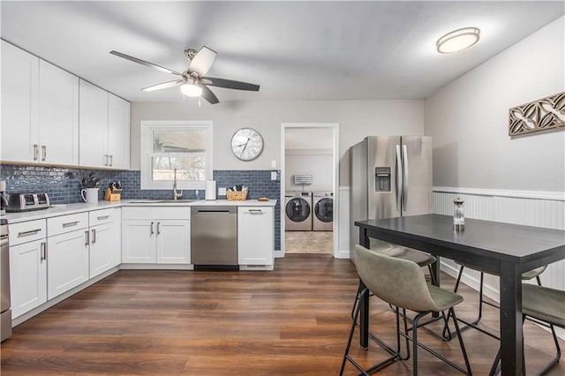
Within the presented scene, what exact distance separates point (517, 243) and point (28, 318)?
3.34 metres

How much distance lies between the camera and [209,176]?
366cm

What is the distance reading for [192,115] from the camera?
3.67 metres

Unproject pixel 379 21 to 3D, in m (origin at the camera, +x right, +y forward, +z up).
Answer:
(0.72, 1.83, 1.24)

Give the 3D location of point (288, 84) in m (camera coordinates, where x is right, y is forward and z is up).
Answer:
(0.07, 3.02, 1.28)

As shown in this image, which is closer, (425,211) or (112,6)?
(112,6)

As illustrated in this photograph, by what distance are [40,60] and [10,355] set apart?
2.47 meters

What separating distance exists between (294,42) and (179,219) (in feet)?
7.66

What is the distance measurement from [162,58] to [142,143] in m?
1.67

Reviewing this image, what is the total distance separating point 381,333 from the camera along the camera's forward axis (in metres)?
1.82

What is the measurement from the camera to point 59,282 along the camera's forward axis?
2.19 metres

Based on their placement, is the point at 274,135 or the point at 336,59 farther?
the point at 274,135

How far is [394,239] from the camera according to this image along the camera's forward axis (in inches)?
55.9

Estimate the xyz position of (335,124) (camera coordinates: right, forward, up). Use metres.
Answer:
(0.78, 3.66, 0.96)

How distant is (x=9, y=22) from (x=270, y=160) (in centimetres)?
274

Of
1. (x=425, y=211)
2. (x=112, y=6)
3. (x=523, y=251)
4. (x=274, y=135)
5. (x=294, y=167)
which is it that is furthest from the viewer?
(x=294, y=167)

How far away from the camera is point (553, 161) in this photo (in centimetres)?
184

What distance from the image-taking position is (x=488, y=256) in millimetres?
1009

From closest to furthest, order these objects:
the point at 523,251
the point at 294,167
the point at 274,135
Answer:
the point at 523,251
the point at 274,135
the point at 294,167

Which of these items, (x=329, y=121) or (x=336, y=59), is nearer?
(x=336, y=59)

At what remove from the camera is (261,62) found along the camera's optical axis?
2.45 meters

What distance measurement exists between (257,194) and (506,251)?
9.75 feet

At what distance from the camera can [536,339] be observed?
1.73m
